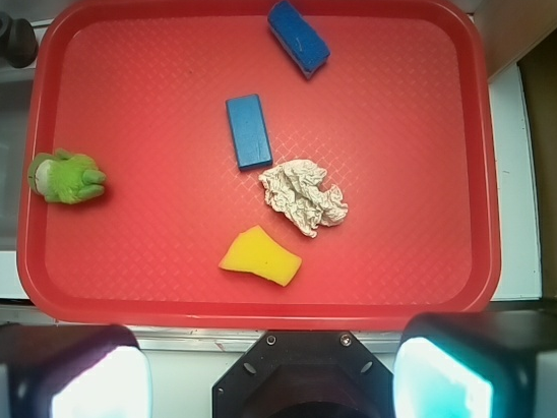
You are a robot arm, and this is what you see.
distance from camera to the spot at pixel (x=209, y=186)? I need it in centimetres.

About 30.4 centimetres

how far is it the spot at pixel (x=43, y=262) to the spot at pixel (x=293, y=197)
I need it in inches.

About 9.5 inches

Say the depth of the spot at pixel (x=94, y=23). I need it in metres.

About 0.329 metres

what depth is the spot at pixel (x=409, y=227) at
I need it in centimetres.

About 30.1 centimetres

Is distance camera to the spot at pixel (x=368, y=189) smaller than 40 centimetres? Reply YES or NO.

YES

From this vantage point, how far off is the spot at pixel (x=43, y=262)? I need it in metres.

About 0.293 metres

